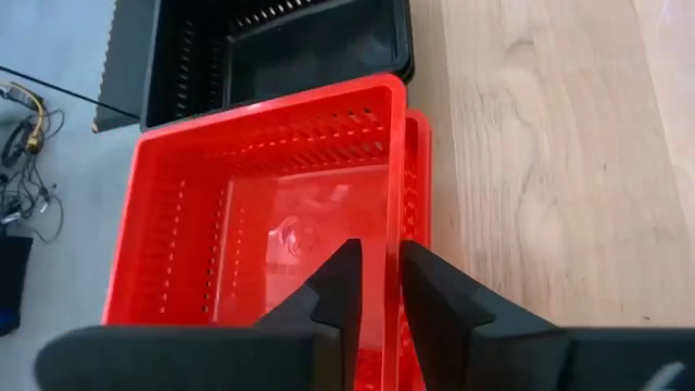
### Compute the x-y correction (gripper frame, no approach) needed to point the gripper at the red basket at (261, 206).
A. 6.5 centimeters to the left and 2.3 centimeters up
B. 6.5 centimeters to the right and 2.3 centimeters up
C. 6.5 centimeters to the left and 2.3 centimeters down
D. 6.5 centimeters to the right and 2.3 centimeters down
C

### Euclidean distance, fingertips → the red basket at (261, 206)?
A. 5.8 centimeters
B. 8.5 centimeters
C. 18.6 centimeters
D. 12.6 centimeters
D

